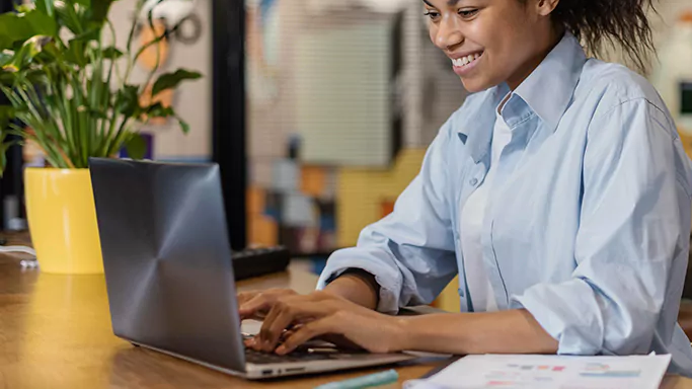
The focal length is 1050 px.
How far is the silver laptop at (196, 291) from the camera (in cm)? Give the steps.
Endpoints: (89, 162), (411, 357)
Real span ≈ 41.0 cm
Apparent span = √((411 - 89)² + (357 - 162)²) = 376 px
Distance from the camera = focal length × real span / apparent span = 1050 × 41.0 / 376 = 114.5 cm
